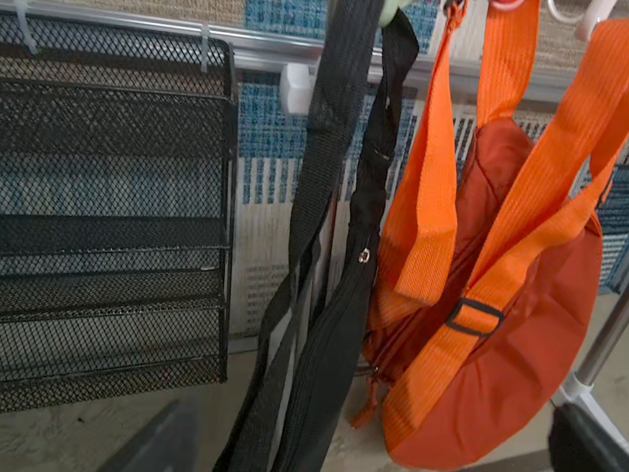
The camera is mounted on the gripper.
[INFO] claw tip to the orange strap located at (540, 218) distance: 24.8 centimeters
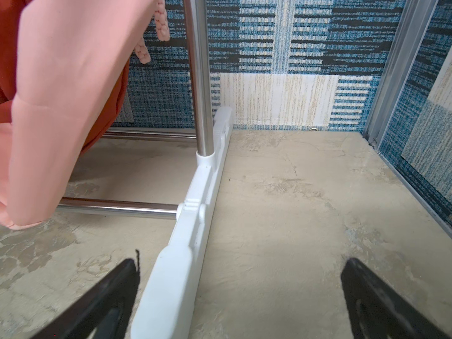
[INFO] claw tip to the fabric located at (9, 185) distance: 21.4 centimeters
